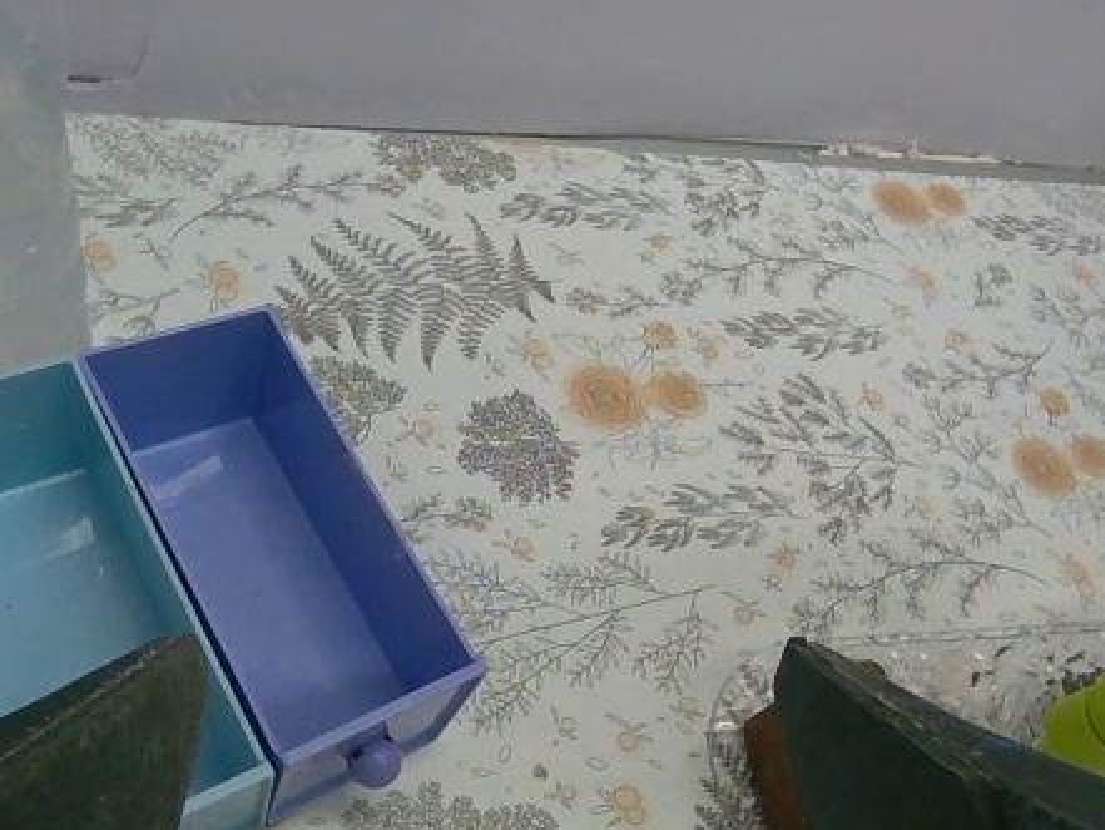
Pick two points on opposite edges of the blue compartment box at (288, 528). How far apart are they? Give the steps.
True span ≈ 18.0 cm
Opposite edges: (203, 324), (392, 775)
Span in the image = √((392 - 203)² + (775 - 324)²) = 489 px
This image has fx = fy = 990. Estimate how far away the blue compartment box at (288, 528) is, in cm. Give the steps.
Distance from the camera = focal length · true span / span in the image = 990 · 18.0 / 489 = 36.4 cm
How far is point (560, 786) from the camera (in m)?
0.391
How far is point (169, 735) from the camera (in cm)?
13.4
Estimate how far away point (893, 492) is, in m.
0.512
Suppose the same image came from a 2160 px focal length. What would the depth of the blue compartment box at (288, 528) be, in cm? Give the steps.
Distance from the camera = focal length · true span / span in the image = 2160 · 18.0 / 489 = 79.5 cm
